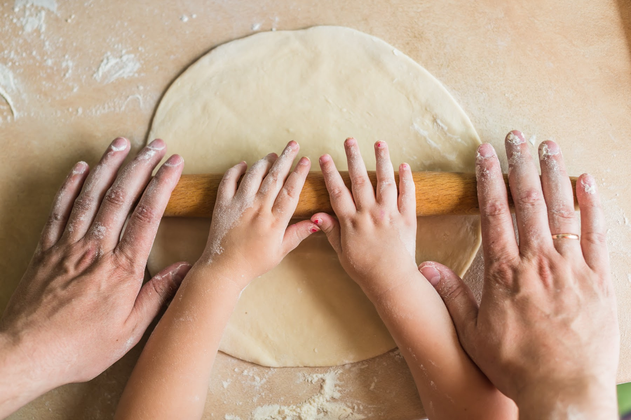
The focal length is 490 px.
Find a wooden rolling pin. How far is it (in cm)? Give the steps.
Position in the image: (315, 193)
Endpoints: (170, 199), (574, 189)
Span in the image = √((574 - 170)² + (199 - 189)²) = 404 px
Real span ≈ 34.5 cm
Depth = focal length × real span / span in the image = 490 × 34.5 / 404 = 41.8 cm
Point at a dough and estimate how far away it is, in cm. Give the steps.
Position in the image: (319, 119)
Endpoints: (312, 29), (312, 364)
Span in the image = 364 - 29 = 335 px
Real span ≈ 31.3 cm
Depth = focal length × real span / span in the image = 490 × 31.3 / 335 = 45.8 cm
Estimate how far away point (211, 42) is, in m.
0.499
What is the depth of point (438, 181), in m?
0.408
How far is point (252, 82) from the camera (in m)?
0.464
